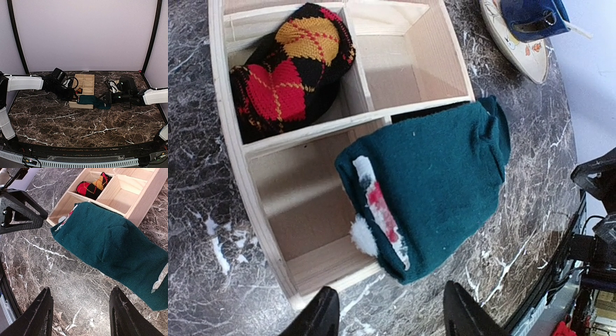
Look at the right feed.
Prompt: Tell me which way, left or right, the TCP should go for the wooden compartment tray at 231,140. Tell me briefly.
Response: From what I can see, left.

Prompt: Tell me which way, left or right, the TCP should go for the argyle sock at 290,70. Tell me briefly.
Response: From what I can see, left.

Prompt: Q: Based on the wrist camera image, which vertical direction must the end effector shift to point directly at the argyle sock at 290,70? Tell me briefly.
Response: Up from the camera's view.

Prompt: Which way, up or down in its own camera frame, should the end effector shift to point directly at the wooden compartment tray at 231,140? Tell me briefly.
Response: Up in the wrist-cam view.

